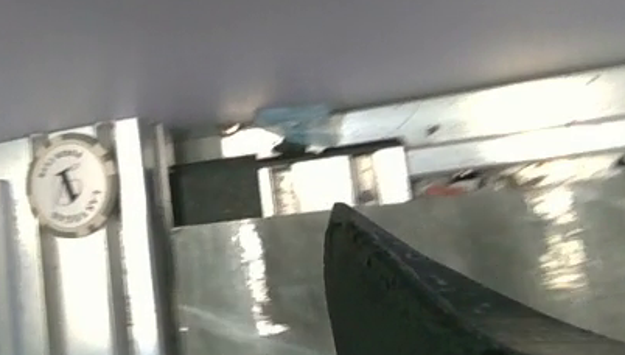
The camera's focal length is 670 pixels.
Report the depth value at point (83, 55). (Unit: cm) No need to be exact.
The distance from the camera to point (83, 55) is 17 cm.
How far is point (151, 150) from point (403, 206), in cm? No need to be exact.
The direct distance between point (151, 150) and point (403, 206) works out to 10 cm.
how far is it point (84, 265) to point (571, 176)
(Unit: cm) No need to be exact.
Between point (84, 265) and point (571, 176), the distance is 17 cm.
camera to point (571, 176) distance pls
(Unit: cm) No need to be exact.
Relative to the camera, point (571, 176) sits at a depth of 23 cm.
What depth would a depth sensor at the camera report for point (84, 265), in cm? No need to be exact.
Seen from the camera, point (84, 265) lies at a depth of 25 cm.
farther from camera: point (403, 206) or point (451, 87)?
Of the two, point (403, 206) and point (451, 87), the farther is point (451, 87).
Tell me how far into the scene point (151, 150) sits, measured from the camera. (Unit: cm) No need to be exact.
Along the camera's viewing axis, point (151, 150) is 25 cm out.
